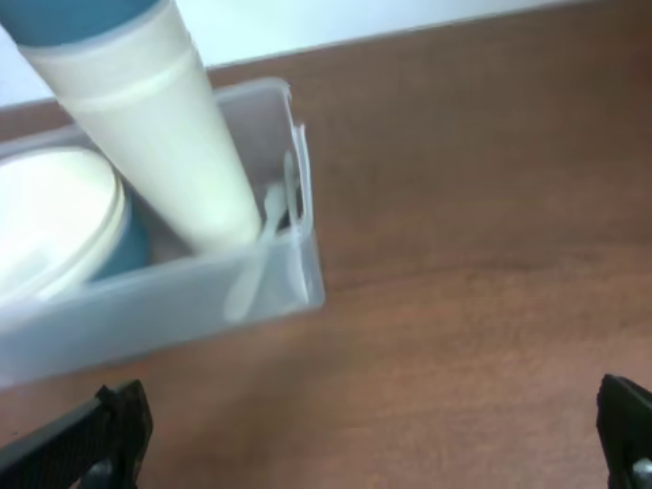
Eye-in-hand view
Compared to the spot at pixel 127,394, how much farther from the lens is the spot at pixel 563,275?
23 cm

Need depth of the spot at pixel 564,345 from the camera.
28 cm

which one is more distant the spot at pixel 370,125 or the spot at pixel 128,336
the spot at pixel 370,125

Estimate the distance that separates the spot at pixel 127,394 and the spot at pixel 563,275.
31 cm

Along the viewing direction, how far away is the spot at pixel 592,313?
29 cm

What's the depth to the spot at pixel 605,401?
9 cm

